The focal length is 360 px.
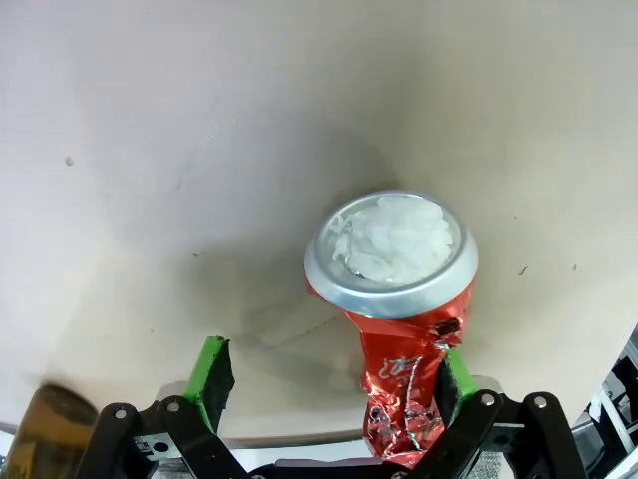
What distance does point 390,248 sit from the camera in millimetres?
111

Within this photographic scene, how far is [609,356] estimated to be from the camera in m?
0.206

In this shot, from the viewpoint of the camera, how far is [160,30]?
9.3 cm

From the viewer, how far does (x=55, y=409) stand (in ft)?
0.584

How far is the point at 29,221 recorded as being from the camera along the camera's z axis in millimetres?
125

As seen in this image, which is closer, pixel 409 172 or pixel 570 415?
pixel 409 172

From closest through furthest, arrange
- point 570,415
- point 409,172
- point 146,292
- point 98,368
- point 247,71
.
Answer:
point 247,71, point 409,172, point 146,292, point 98,368, point 570,415

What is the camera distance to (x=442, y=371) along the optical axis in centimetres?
11.9

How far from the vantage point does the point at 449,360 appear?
0.116 m

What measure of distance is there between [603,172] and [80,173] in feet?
0.724

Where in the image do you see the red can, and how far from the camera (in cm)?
(394,258), 11.0 cm

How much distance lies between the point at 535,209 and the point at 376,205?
75 millimetres

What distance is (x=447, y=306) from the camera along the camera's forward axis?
0.112 metres

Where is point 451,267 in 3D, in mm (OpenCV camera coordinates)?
(41, 7, 107)

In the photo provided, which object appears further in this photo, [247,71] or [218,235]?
[218,235]

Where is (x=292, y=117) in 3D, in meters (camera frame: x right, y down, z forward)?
(-0.009, -0.042, 0.112)

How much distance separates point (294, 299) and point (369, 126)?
3.09 inches

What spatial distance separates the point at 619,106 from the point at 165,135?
183 millimetres
